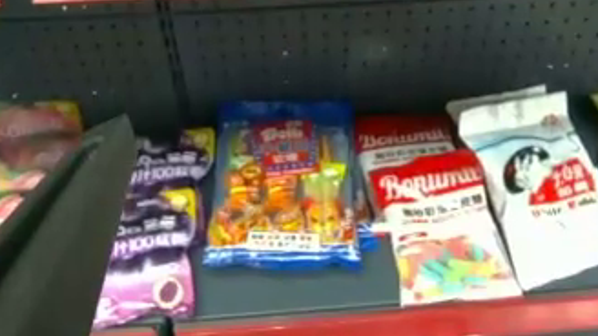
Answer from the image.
[INFO] the lower-shelf snack bags near (288, 185) distance from viewpoint: 26.6 in
[INFO] the spot at (72, 327) ↔ the lower-shelf snack bags near (288, 185) distance: 22.9 in
[INFO] d(the spot at (203, 81), the spot at (463, 81)): 13.2 in
[INFO] the spot at (463, 81) observed depth: 30.7 in
[INFO] viewer distance to the spot at (398, 130): 30.1 in
[INFO] range to the spot at (203, 81): 29.7 in
[INFO] camera-to-spot at (72, 327) distance: 3.7 in
